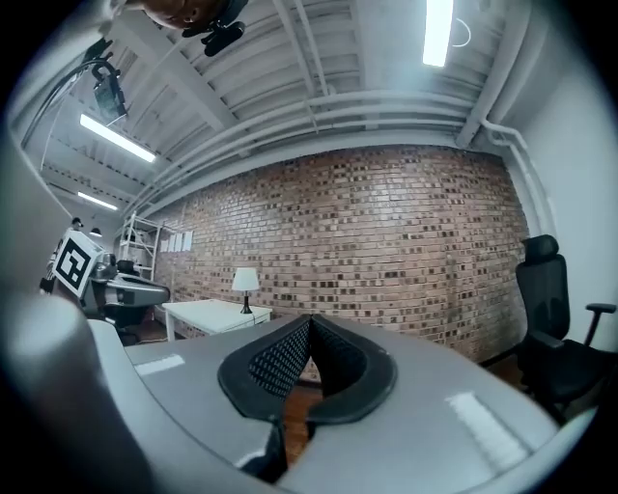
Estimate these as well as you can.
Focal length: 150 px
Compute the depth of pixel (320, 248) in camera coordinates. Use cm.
126.7 cm

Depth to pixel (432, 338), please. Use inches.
34.6 in

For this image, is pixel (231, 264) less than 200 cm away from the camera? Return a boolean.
true

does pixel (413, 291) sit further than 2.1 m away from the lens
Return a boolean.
false

